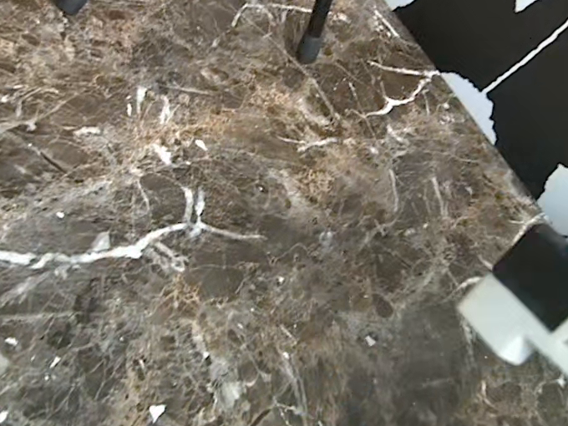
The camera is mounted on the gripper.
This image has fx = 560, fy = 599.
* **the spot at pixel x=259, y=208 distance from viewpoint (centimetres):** 36.2
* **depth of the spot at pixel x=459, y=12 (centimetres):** 68.4
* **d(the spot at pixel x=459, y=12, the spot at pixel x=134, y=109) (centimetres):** 48.3
